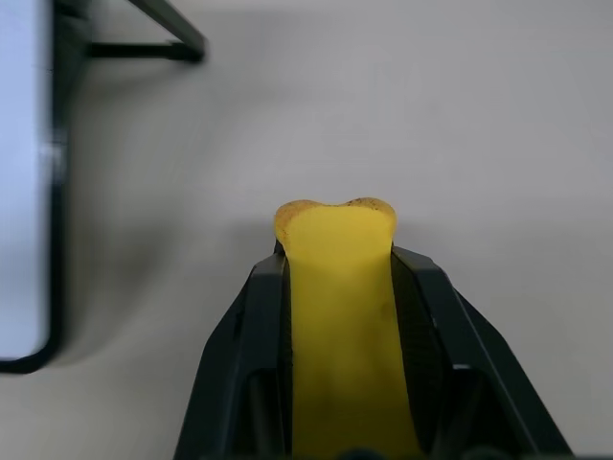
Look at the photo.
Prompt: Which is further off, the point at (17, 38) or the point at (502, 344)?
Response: The point at (17, 38)

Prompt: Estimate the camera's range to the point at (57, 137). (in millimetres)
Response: ~101 mm

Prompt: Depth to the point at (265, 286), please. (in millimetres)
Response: ~78 mm

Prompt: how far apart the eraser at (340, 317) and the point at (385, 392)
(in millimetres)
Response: ~18 mm

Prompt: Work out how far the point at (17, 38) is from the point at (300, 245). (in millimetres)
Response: ~95 mm

